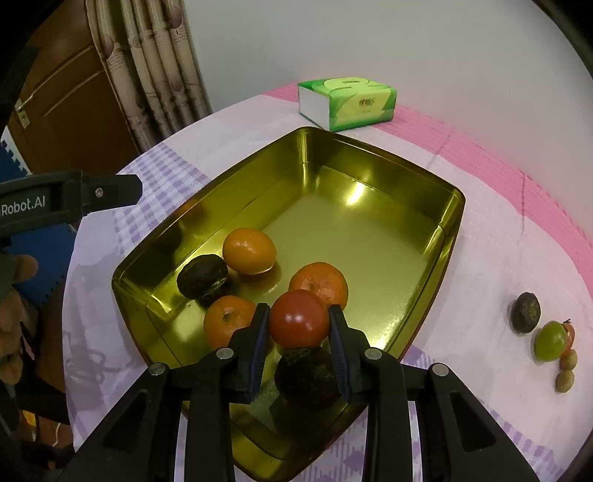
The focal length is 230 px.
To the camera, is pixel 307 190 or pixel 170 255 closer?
pixel 170 255

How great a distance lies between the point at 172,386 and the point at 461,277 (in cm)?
20.8

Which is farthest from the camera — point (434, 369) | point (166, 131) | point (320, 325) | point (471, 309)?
point (166, 131)

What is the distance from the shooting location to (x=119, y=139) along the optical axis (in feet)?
2.399

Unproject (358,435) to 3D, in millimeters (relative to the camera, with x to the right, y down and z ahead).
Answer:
(37, 112, 103)

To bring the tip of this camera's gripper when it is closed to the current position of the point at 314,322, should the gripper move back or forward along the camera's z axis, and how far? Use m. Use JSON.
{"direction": "back", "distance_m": 0.029}

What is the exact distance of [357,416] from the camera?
0.251 feet

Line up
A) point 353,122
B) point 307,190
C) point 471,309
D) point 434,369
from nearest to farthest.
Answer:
1. point 434,369
2. point 471,309
3. point 307,190
4. point 353,122

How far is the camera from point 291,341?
9.8cm

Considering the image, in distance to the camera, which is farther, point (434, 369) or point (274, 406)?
point (274, 406)

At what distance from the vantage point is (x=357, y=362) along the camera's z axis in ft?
0.245

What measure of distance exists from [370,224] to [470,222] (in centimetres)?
11.7

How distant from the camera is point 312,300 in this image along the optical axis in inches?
4.26

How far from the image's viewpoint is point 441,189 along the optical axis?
0.522 feet

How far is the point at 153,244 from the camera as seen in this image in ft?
0.493

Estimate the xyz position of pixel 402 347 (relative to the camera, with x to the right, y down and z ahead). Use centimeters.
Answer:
(5.2, 4.8, 9.9)

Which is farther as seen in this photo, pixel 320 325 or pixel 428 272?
pixel 428 272

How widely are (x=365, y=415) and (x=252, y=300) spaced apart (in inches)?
4.42

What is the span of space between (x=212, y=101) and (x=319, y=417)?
120.9 centimetres

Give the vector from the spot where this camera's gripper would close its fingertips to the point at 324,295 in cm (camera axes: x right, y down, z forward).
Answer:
(1.4, -1.1, 0.1)

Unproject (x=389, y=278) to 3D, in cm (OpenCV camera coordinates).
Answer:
(6.9, 2.0, 16.3)

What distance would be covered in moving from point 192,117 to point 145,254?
1095mm

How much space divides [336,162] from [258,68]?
2.026 ft

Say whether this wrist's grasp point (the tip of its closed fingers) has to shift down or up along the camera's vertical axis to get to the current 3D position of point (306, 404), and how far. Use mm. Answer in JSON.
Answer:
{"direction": "down", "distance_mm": 42}

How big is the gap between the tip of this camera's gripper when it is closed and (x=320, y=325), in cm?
3.0

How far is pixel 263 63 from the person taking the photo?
1.719ft

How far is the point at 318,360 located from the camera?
0.114 metres
